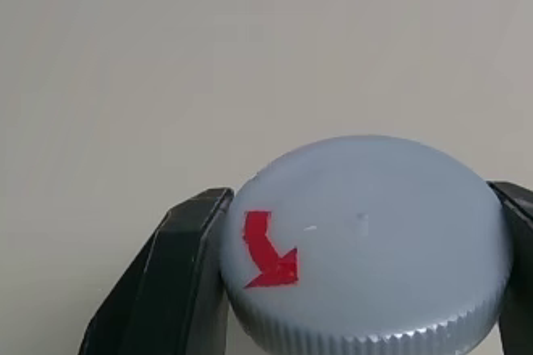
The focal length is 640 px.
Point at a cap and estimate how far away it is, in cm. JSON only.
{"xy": [365, 258], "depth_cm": 10.2}
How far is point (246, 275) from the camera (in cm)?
10.2
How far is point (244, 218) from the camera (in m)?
0.111
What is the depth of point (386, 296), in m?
0.097
